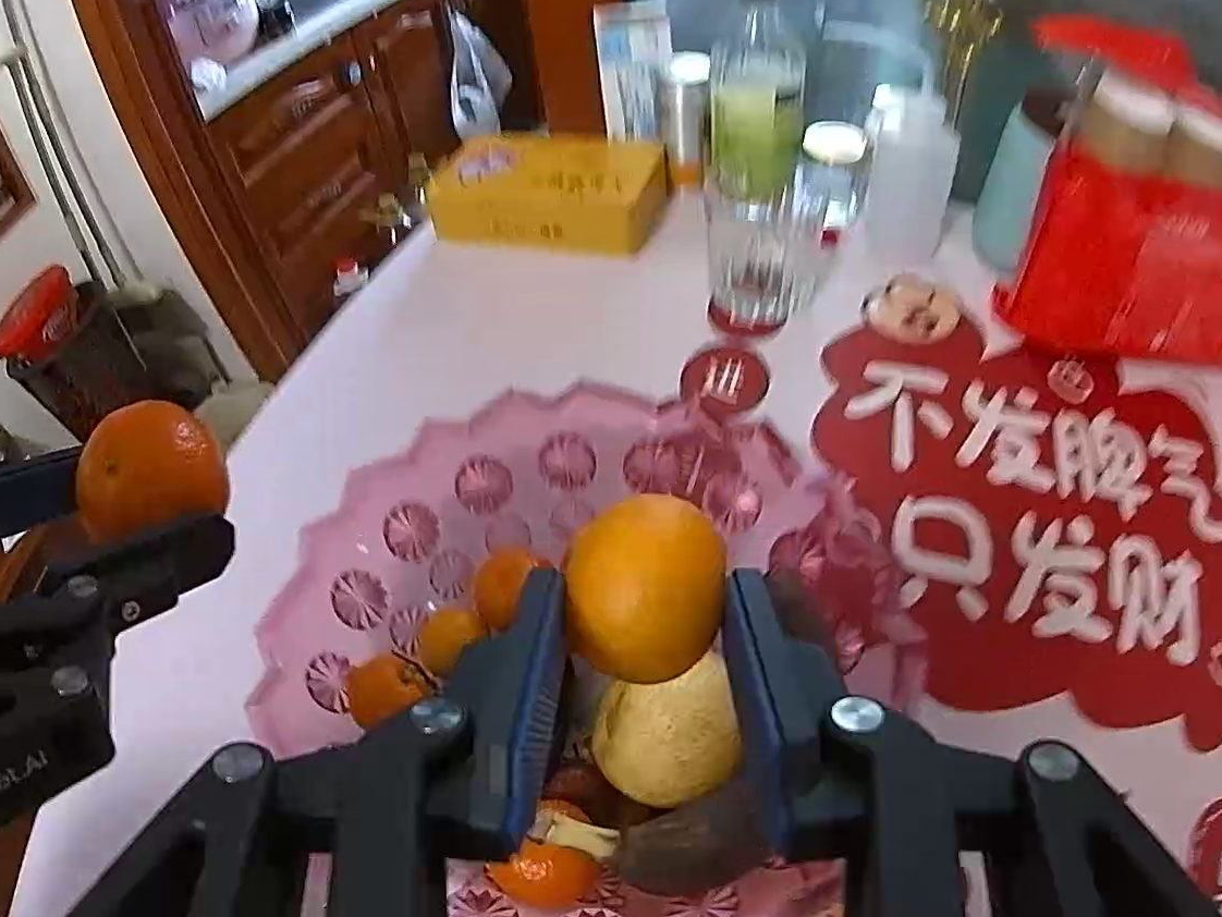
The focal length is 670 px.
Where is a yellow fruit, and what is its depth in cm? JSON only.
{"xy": [643, 571], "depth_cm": 11.3}
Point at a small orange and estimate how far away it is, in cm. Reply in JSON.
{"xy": [153, 468], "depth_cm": 12.7}
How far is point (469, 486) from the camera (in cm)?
32.4
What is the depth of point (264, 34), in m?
1.032
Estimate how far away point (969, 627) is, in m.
0.300
